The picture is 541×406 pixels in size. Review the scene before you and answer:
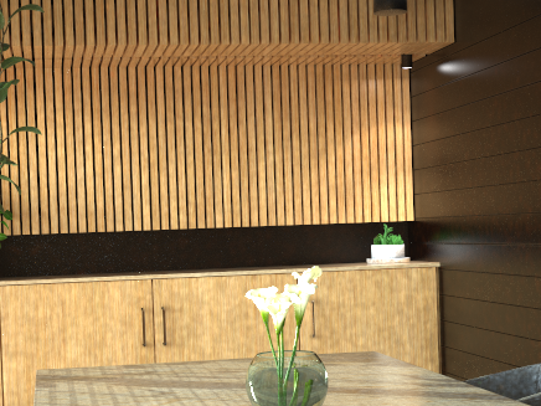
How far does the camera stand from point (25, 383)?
8749 mm

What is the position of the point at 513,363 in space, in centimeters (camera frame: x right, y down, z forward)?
(176, 117, 803)

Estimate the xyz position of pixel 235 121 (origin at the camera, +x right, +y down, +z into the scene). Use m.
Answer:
(-0.32, -0.72, 9.77)

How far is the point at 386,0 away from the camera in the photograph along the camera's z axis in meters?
8.35

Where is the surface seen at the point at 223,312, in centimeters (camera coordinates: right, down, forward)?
(-39, 91, 909)

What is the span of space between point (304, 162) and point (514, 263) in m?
2.53

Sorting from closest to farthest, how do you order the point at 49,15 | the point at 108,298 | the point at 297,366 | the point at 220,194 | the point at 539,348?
the point at 297,366, the point at 539,348, the point at 49,15, the point at 108,298, the point at 220,194

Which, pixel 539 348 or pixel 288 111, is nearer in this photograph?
pixel 539 348

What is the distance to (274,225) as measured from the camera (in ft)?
32.2

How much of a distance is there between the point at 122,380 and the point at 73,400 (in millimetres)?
585

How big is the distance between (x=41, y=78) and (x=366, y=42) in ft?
9.19

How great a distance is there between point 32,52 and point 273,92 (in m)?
2.14

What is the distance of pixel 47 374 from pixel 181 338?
3.62 m

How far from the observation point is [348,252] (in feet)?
33.3

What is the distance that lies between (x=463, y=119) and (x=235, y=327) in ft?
8.21

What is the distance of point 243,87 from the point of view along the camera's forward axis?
9.80m

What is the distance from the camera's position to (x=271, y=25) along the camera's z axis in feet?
28.6

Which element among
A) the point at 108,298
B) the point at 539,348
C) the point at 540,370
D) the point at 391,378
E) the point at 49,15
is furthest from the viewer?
the point at 108,298

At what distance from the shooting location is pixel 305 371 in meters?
3.78

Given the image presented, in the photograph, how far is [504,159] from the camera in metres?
8.11

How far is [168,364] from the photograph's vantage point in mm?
5676

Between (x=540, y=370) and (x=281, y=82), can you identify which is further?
(x=281, y=82)

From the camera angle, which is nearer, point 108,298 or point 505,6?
point 505,6
